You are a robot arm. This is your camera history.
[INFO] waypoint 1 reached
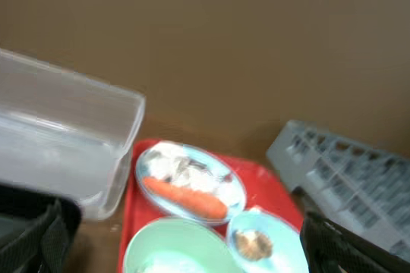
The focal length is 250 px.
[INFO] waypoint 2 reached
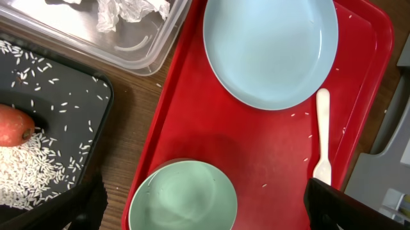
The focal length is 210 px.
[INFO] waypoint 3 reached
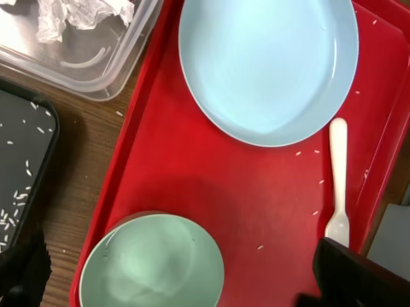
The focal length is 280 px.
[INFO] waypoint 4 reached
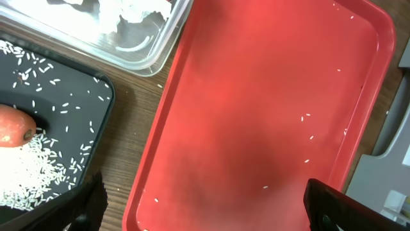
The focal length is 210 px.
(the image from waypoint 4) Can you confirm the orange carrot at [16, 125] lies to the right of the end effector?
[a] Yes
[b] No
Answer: b
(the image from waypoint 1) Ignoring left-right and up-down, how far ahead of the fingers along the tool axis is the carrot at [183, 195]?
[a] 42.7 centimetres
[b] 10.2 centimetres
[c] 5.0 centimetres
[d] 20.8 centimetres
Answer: d
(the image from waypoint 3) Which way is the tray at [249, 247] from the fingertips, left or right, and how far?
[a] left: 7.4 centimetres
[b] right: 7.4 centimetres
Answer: b
